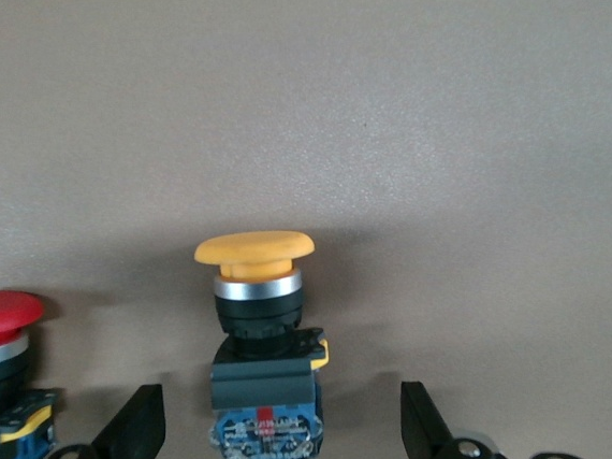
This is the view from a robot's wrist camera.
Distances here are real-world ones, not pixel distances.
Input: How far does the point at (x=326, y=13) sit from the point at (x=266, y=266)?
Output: 93 mm
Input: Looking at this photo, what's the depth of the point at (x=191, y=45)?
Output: 152 mm
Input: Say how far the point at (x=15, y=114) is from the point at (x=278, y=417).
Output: 145 mm
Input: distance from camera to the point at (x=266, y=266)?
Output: 138 mm
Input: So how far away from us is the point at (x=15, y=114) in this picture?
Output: 154 mm
